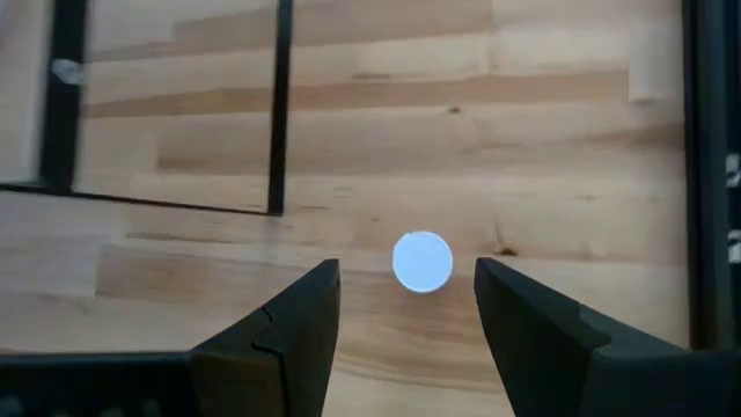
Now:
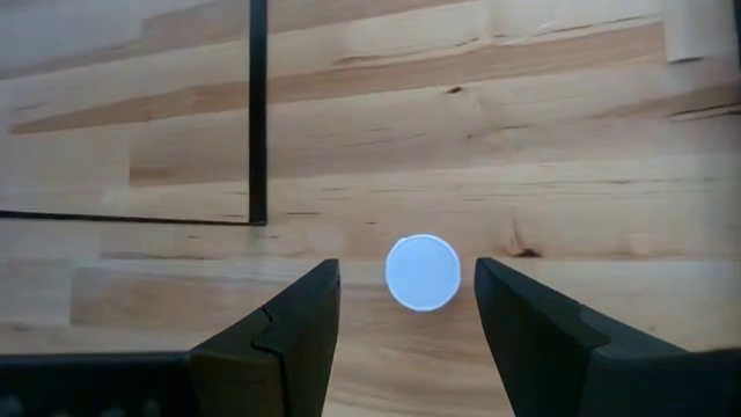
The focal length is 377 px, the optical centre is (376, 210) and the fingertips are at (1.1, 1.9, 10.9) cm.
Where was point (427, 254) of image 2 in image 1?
[426, 247]
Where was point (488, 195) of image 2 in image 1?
[477, 201]
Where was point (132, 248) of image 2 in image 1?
[158, 229]
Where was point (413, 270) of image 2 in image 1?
[415, 259]
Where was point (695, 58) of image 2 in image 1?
[651, 100]
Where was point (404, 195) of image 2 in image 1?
[407, 197]
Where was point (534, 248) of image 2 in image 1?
[512, 248]
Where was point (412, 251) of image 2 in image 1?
[414, 245]
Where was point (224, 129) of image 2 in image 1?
[247, 129]
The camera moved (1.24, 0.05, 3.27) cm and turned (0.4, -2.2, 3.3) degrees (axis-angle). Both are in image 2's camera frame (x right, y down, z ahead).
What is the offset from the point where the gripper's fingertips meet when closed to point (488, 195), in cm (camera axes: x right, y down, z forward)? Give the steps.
Same point in image 1: (477, 201)
Lens distortion: small
With the camera's turn undone = (477, 201) rotated by (-0.4, 2.2, -3.3) degrees = (492, 197)
Parallax in x = 492 − 488 = 4 px, too small to triangulate
Depth ≈ 19.2 cm
Right of the camera = (x − centre x) × depth ÷ focal length = (488 − 376) × 19.2 ÷ 377 = 5.7 cm
Down from the camera = (y − centre y) × depth ÷ focal length = (195 − 210) × 19.2 ÷ 377 = -0.8 cm
Offset = (right, down, depth) − fingertips = (5.7, -0.8, 19.2) − (1.1, 1.9, 10.9) = (4.6, -2.7, 8.3) cm
If I closed now, would that point be between the fingertips? no
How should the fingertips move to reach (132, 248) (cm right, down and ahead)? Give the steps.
Same point in image 1: (158, 229)
Lens distortion: small
With the camera's turn undone = (158, 229) rotated by (-0.4, 2.2, -3.3) degrees = (178, 243)
Parallax in x = 178 − 132 = 46 px
Pixels from centre = 178 − 376 = -198 px
Depth = (focal length × move right − pixels from centre × move ahead) ÷ parallax = (377 × 1.24 − (-198) × 3.27) ÷ 46 = (467.48 − (-647.46)) ÷ 46 = 1114.94 ÷ 46 = 24.2 cm
Right of the camera ≈ -15.9 cm
Down from the camera ≈ 2.5 cm
Offset = (right, down, depth) − fingertips = (-15.9, 2.5, 24.2) − (1.1, 1.9, 10.9) = (-17.0, 0.6, 13.3) cm
If I closed now, would that point be between the fingertips? no
